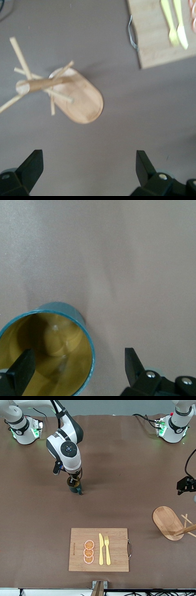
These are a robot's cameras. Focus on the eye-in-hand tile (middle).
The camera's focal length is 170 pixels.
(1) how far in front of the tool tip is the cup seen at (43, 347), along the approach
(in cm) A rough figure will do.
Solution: Approximately 5cm
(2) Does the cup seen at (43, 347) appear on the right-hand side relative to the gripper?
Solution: Nope
